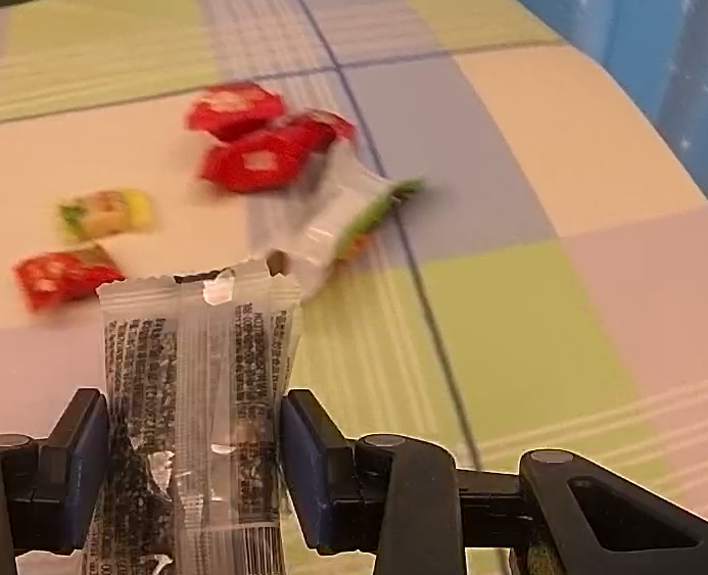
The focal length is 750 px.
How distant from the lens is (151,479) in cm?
13.2

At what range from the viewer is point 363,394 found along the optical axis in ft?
0.990

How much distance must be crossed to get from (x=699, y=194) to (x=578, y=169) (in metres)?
0.071

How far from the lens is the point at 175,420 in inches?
5.44

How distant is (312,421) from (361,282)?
0.225m

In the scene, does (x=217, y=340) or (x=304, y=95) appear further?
(x=304, y=95)

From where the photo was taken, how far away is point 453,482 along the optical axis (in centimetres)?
9.2

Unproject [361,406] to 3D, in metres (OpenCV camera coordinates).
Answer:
(0.004, 0.047, 0.298)

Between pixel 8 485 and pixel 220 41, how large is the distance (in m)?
0.449

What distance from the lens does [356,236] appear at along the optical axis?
34.3 cm

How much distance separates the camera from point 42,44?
19.42 inches

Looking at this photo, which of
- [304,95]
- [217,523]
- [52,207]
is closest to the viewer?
[217,523]

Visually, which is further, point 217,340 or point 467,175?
point 467,175

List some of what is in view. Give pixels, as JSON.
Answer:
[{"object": "clear packet", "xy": [196, 418]}]

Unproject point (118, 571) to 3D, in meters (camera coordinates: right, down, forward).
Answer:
(-0.040, 0.051, 0.125)

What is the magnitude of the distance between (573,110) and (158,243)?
0.257 m

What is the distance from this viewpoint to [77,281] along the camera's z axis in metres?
0.319

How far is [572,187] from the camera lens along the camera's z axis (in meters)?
0.392
